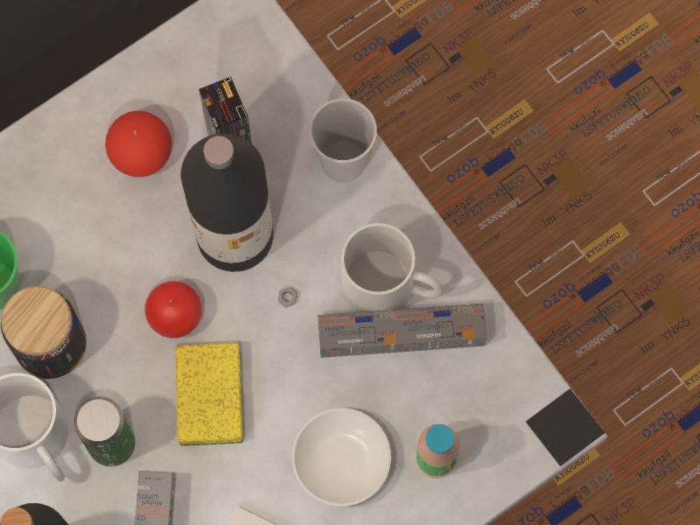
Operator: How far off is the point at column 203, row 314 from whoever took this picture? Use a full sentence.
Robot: The camera's distance to the point at column 203, row 314 comes out to 257 centimeters.
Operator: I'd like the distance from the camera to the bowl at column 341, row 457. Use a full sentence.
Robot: In this image, the depth of the bowl at column 341, row 457 is roughly 252 centimeters.
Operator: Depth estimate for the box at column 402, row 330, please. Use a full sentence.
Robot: The camera is separated from the box at column 402, row 330 by 253 centimeters.
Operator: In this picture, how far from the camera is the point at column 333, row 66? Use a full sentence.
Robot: The camera's distance to the point at column 333, row 66 comes out to 337 centimeters.
